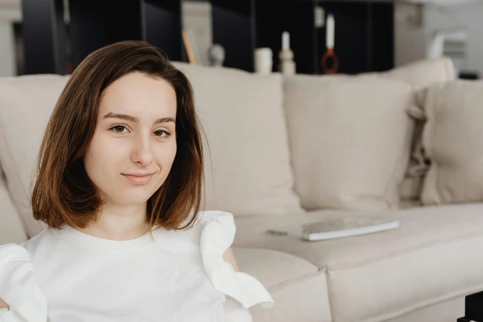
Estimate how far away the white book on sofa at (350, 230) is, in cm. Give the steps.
Opposite edges: (301, 234), (398, 221)
Real size ~ 26.4 cm
Size in pixels = sqrt((398 - 301)**2 + (234 - 221)**2) = 98 px
Focal length ~ 570 px
Depth = focal length * real size / size in pixels = 570 * 26.4 / 98 = 153.6 cm
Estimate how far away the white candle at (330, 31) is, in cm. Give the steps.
Opposite edges: (330, 13), (330, 48)
Real size ~ 22.1 cm
Size in pixels = 48 - 13 = 35 px
Depth = focal length * real size / size in pixels = 570 * 22.1 / 35 = 359.9 cm
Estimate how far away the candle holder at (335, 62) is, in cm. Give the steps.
Opposite edges: (329, 48), (329, 73)
Real size ~ 17.4 cm
Size in pixels = 73 - 48 = 25 px
Depth = focal length * real size / size in pixels = 570 * 17.4 / 25 = 396.7 cm
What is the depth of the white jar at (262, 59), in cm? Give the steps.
Opposite edges: (263, 47), (263, 74)
Real size ~ 15.3 cm
Size in pixels = 74 - 47 = 27 px
Depth = focal length * real size / size in pixels = 570 * 15.3 / 27 = 323.0 cm
